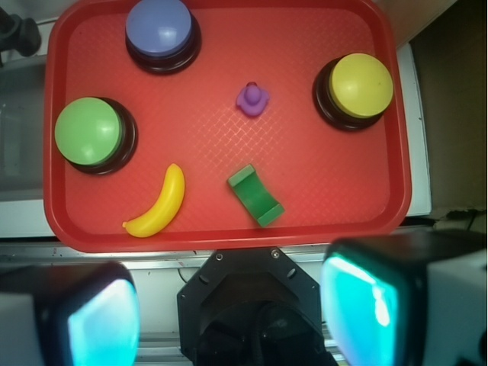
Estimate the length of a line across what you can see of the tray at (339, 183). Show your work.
Real size ≈ 41.0 cm
Edge pixels: (44, 126), (405, 126)
Apparent size = 405 − 44 = 361 px
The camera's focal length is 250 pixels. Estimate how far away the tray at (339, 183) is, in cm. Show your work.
Distance from the camera = focal length × real size ÷ apparent size = 250 × 41.0 ÷ 361 = 28.4 cm
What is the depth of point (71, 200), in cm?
28.0
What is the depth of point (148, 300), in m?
0.280
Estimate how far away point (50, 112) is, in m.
0.270
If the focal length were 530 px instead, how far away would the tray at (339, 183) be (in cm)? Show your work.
Distance from the camera = focal length × real size ÷ apparent size = 530 × 41.0 ÷ 361 = 60.2 cm
